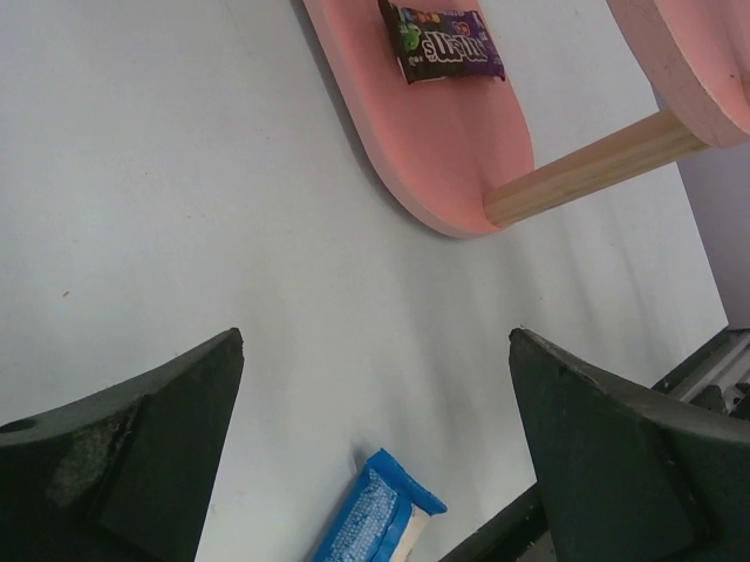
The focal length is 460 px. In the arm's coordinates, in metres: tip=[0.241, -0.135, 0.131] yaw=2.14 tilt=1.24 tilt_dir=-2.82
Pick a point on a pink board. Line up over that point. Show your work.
Pink board: pixel (443, 141)
Where the gripper would land: (248, 369)
Offset right in the picture ≈ 0.122 m
Offset up in the picture ≈ 0.168 m
Picture right, in the arm's axes = (cos(yaw), sin(yaw)) = (cos(2.14), sin(2.14)) = (-0.539, 0.842)
Picture up, in the arm's axes = (-sin(yaw), cos(yaw)) = (-0.842, -0.539)
Move = offset right × picture right + offset up × picture up = 0.122 × (-0.539, 0.842) + 0.168 × (-0.842, -0.539) = (-0.207, 0.012) m
Target = tip + move = (0.241, -0.135) + (-0.207, 0.012) = (0.034, -0.123) m
Length of the move = √((-0.207)² + 0.012²) = 0.207 m
Lined up already (within 0.02 m)? 0.207 ≥ 0.02, so no
